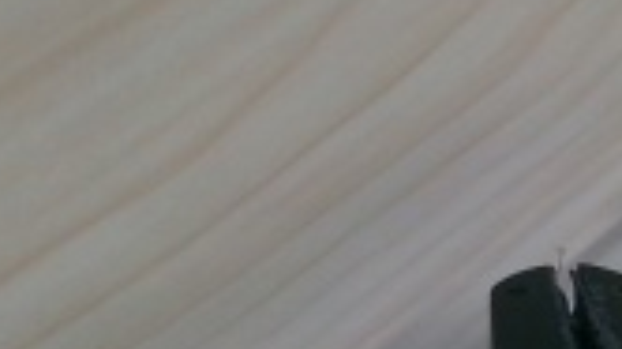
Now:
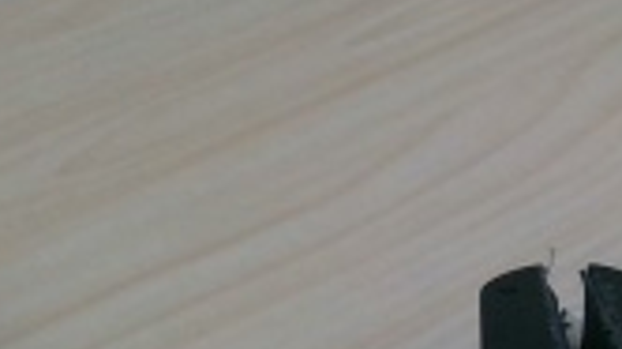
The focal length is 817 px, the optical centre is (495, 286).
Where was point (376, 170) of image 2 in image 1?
[240, 116]
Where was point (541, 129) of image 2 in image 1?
[489, 16]
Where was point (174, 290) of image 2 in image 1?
out of view
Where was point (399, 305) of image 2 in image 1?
[302, 346]
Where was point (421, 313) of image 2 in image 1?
out of view
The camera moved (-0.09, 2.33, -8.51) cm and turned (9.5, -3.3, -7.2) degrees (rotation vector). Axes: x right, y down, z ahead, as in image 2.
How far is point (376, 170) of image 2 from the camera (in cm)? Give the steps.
Match in image 1: (240, 116)
Lens distortion: small
Corrected for the turn = (240, 116) rotated by (-9.5, 3.3, 7.2) degrees = (310, 229)
Shift in x = 310 − 376 = -66 px
Pixels from centre = 310 − 495 = -185 px
Depth = (focal length × move right − pixels from centre × move ahead) ÷ shift = (817 × (-0.09) − (-185) × (-8.51)) ÷ (-66) = (-73.53 − 1574.35) ÷ (-66) = -1647.88 ÷ (-66) = 25.0 cm
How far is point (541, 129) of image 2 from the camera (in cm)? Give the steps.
Match in image 1: (489, 16)
Lens distortion: small
Corrected for the turn = (489, 16) rotated by (-9.5, 3.3, 7.2) degrees = (560, 163)
Shift in y = 163 − 129 = 34 px
Pixels from centre = 163 − 286 = -123 px
Depth = (focal length × move down − pixels from centre × move ahead) ÷ shift = (817 × 2.33 − (-123) × (-8.51)) ÷ 34 = (1903.61 − 1046.73) ÷ 34 = 856.88 ÷ 34 = 25.2 cm
